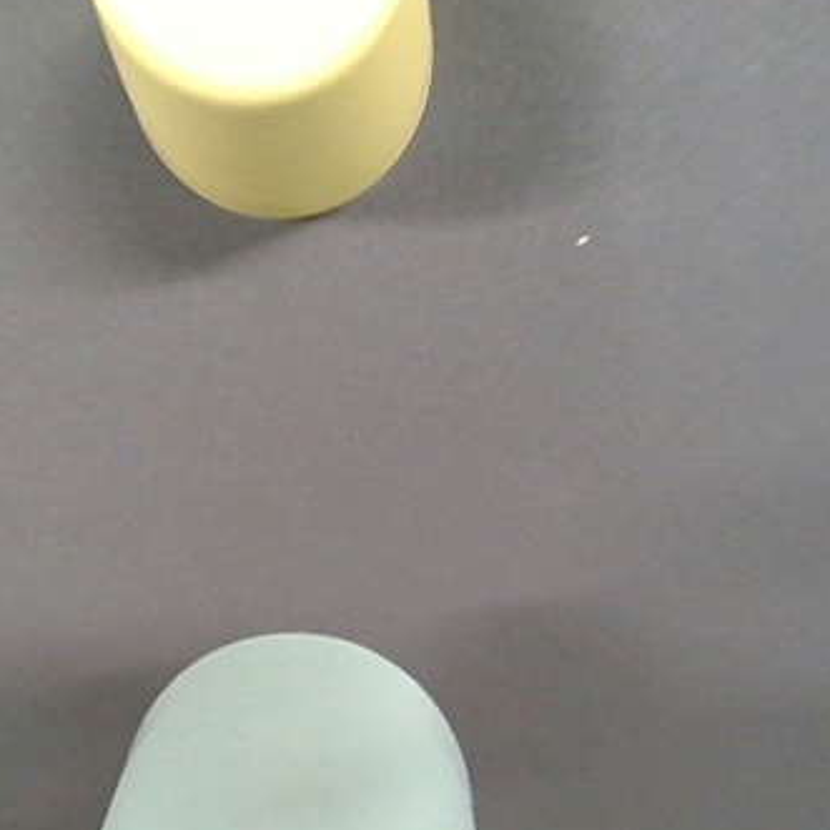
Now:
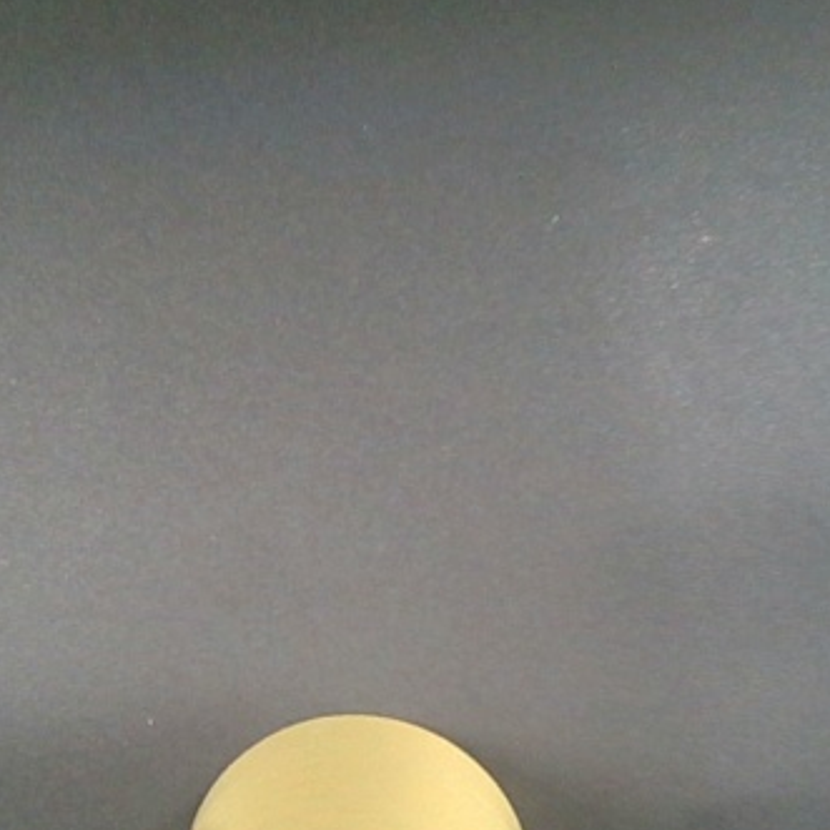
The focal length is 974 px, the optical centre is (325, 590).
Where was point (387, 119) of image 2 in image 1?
out of view
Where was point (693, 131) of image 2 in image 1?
out of view
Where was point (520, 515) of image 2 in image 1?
out of view
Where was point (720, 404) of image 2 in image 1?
out of view
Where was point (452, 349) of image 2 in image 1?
out of view
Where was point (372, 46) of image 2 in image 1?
out of view
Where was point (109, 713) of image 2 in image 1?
out of view
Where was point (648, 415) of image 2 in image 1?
out of view
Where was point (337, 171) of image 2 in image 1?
out of view
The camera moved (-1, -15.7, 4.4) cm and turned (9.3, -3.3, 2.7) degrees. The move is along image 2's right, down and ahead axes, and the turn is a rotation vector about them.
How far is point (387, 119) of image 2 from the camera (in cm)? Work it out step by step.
Same point in image 1: out of view, so can't triangulate
Estimated depth ≈ 19.9 cm
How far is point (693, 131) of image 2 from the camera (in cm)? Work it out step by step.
Same point in image 1: out of view, so can't triangulate
Estimated depth ≈ 19.7 cm
